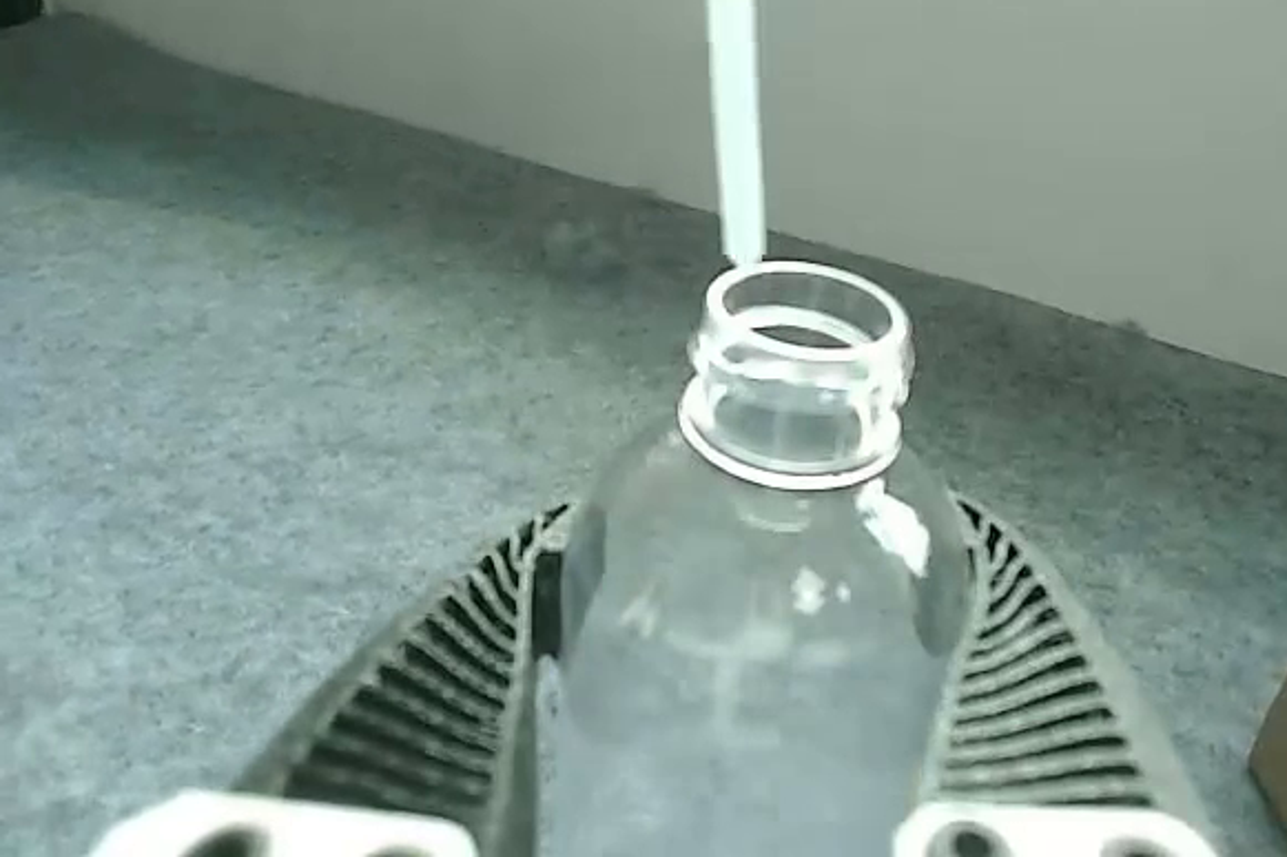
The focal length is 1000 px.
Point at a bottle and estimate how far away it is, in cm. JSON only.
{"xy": [765, 563], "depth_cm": 9.6}
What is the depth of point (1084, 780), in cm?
8.1
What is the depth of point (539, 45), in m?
0.518
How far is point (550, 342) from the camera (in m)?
0.399
